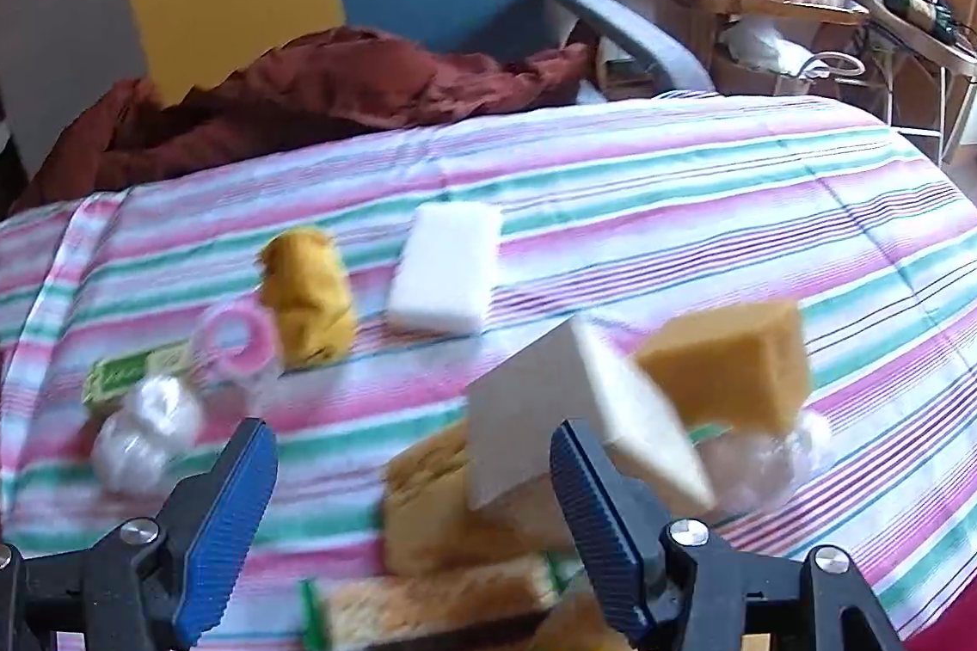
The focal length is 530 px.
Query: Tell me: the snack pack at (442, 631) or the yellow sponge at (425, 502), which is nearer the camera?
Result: The snack pack.
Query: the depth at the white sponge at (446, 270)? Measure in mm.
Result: 317 mm.
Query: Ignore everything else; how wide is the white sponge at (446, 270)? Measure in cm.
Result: 6.2 cm.
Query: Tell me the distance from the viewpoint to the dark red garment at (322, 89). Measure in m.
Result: 0.544 m.
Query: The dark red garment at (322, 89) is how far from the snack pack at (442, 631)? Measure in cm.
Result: 52.0 cm.
